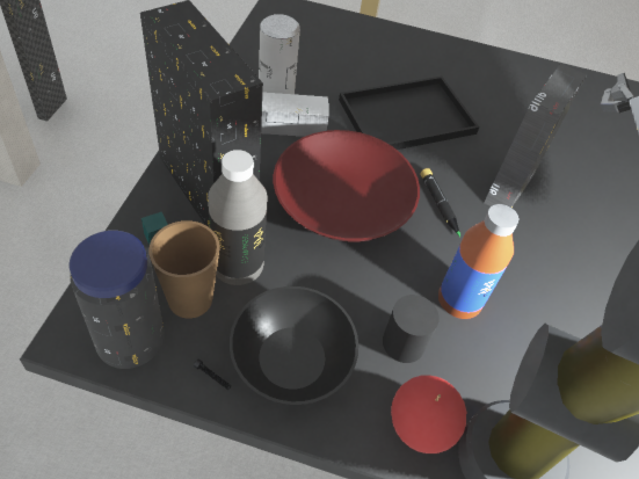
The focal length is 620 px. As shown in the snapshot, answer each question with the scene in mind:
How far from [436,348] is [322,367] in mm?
130

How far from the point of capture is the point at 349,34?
3.371 feet

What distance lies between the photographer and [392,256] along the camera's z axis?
29.84 inches

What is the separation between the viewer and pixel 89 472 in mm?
1430

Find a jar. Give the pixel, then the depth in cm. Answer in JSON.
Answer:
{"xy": [117, 298], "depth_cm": 53.5}

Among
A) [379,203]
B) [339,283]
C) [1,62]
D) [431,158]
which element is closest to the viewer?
[339,283]

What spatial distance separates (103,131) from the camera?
2.066 metres

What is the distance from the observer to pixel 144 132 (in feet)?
6.829

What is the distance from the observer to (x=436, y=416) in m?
0.576

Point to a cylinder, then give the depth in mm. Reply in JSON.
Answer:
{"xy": [409, 328], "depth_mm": 630}

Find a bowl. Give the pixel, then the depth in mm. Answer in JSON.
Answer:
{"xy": [346, 186], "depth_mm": 814}

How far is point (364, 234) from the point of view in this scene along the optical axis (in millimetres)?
756

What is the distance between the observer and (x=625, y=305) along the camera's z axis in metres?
0.324

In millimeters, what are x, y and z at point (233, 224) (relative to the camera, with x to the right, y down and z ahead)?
(-86, -16, 621)

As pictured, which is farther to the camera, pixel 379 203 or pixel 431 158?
pixel 431 158

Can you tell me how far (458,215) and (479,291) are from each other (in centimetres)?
16.6

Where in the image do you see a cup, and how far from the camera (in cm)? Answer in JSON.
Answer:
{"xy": [186, 258], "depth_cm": 67.5}

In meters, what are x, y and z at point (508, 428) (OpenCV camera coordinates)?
(0.165, 0.164, 0.551)

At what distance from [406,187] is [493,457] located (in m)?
0.343

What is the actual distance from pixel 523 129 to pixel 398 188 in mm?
173
